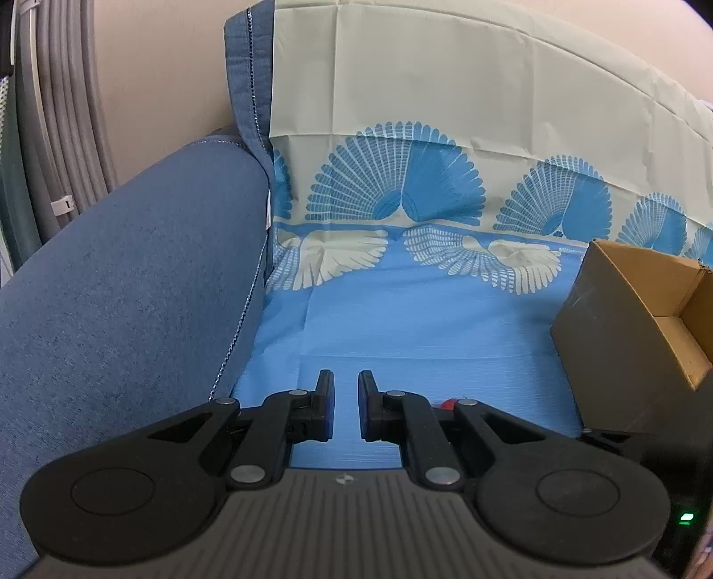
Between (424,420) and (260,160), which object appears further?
(260,160)

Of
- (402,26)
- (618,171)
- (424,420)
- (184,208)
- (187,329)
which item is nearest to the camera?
(424,420)

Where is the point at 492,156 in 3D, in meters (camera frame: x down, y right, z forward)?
(-0.218, 0.224, 0.445)

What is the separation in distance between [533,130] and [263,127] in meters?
0.422

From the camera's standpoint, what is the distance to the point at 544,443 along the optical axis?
0.064 metres

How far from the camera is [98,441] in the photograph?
12.2 cm

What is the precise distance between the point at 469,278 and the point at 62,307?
445 millimetres

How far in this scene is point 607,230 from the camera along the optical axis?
1.622ft

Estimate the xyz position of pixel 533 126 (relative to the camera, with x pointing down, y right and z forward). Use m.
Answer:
(-0.275, 0.296, 0.417)

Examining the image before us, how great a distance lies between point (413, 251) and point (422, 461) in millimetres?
446

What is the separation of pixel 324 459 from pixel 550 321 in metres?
0.325

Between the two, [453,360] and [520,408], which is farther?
[453,360]

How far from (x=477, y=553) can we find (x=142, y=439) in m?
0.076

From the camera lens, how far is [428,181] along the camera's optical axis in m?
0.470

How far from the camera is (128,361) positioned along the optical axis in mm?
161

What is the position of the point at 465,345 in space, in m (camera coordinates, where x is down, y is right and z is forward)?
(0.052, 0.129, 0.347)

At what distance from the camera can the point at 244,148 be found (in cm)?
43.6

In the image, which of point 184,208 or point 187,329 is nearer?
point 187,329

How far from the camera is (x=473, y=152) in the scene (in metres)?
0.445

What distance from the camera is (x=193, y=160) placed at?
0.365 metres

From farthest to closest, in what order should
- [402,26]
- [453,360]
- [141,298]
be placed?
[402,26] > [453,360] > [141,298]

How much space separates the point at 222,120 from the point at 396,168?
0.407m

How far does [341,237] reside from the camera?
51.1cm
